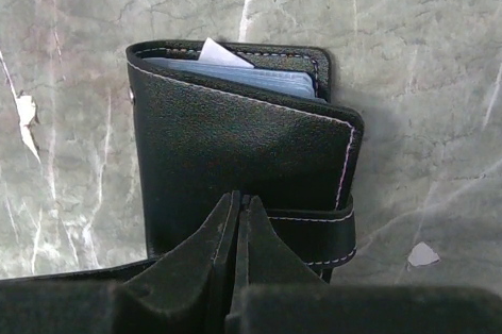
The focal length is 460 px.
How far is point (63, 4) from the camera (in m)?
0.175
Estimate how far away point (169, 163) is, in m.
0.162
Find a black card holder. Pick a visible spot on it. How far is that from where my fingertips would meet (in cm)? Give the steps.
Where the fingertips would meet: pixel (241, 203), depth ≈ 14.9 cm
Black card holder: pixel (230, 136), depth ≈ 14.8 cm
Forward = object depth - fingertip depth = 14.8 - 14.9 = -0.1 cm
Right of the fingertips ≈ -0.4 cm
Down from the fingertips ≈ -2.2 cm
Total distance = sqrt(forward^2 + right^2 + down^2) = sqrt((-0.1)^2 + (-0.4)^2 + (-2.2)^2) = 2.2 cm
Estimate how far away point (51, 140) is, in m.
0.209
